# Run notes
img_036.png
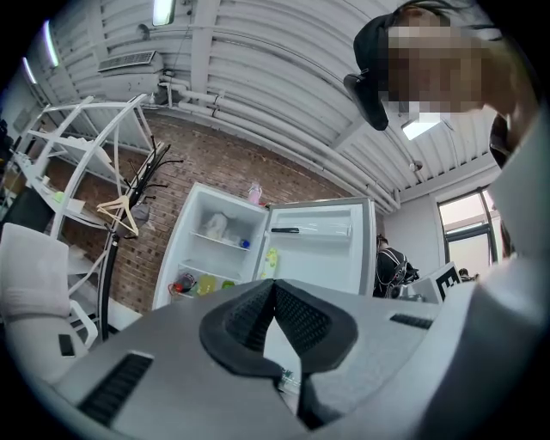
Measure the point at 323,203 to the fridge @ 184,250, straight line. 846 mm
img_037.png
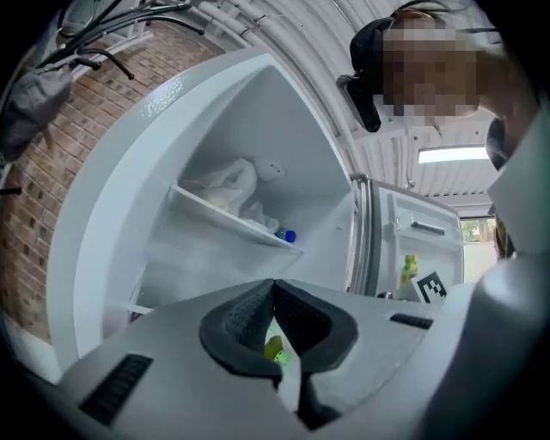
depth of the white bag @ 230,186 346 mm
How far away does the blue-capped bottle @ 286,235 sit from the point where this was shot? 436 mm
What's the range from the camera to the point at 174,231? 370 mm
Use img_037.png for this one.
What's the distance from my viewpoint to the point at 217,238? 480 mm
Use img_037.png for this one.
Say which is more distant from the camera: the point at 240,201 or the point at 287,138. The point at 240,201
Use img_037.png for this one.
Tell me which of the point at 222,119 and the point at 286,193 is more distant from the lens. The point at 286,193
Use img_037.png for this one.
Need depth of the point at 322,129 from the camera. 240 mm
